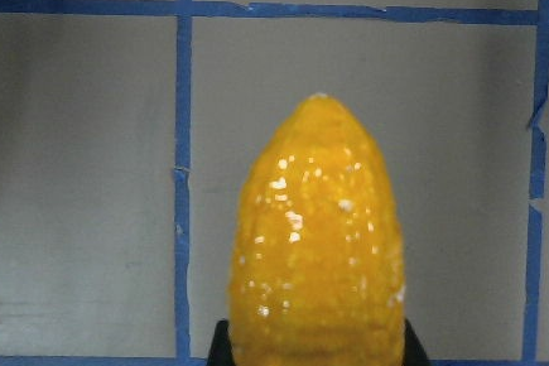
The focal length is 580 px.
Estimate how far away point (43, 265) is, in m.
0.385
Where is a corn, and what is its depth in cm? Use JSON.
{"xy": [317, 284], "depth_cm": 12.1}
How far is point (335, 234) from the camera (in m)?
0.124
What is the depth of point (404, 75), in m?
0.381
